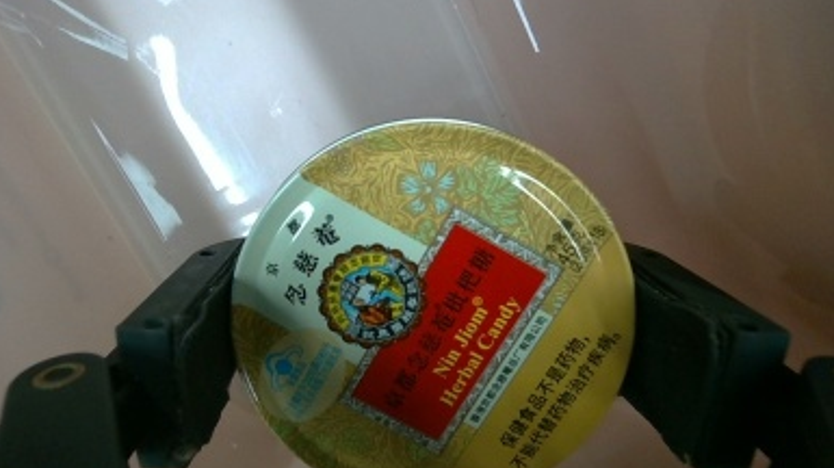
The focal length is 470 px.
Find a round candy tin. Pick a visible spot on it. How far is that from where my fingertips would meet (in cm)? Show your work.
Where the fingertips would meet: at (415, 263), depth ≈ 11.2 cm
Round candy tin: at (434, 291), depth ≈ 7.1 cm
Forward = object depth − fingertip depth = 7.1 − 11.2 = -4.1 cm
Right of the fingertips ≈ 0.0 cm
Down from the fingertips ≈ 0.2 cm
Distance = √(forward² + right² + down²) = √((-4.1)² + 0.0² + 0.2²) = 4.1 cm
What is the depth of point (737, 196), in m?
0.17
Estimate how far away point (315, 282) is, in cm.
7.2
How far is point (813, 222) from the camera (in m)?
0.17
